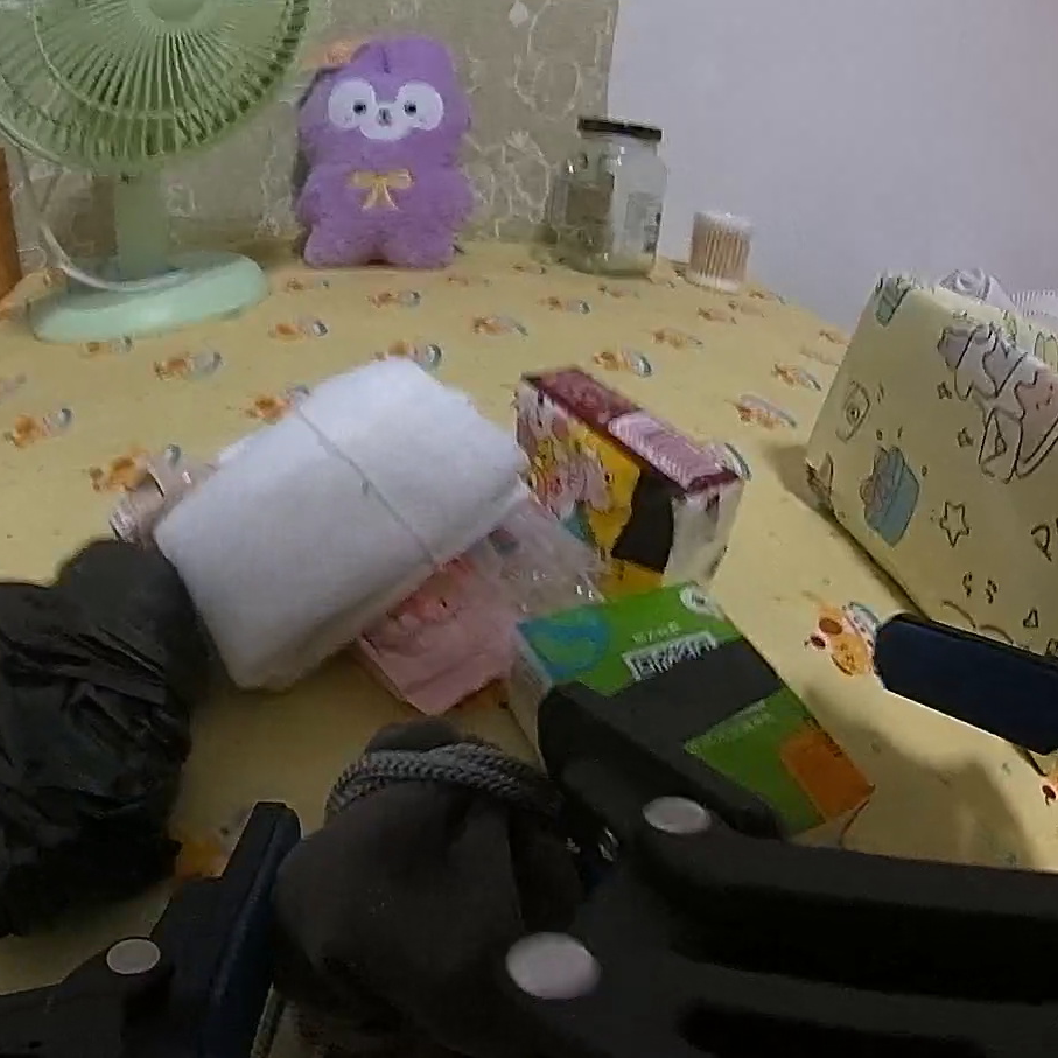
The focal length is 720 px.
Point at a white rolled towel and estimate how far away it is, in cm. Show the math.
Pixel: (345, 510)
Edges: (198, 612), (475, 406)
Size in the image = √((475 - 198)² + (612 - 406)²) = 345 px
True size ≈ 8.7 cm
Distance = focal length × true size / size in the image = 720 × 8.7 / 345 = 18.2 cm
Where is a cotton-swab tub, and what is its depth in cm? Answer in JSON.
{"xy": [721, 250], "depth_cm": 53.5}
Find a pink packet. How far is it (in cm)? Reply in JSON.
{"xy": [439, 638], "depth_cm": 17.7}
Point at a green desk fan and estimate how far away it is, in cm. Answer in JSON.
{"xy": [135, 90], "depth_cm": 26.6}
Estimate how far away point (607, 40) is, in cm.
48.7
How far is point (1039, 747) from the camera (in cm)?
10.3
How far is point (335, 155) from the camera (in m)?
0.467
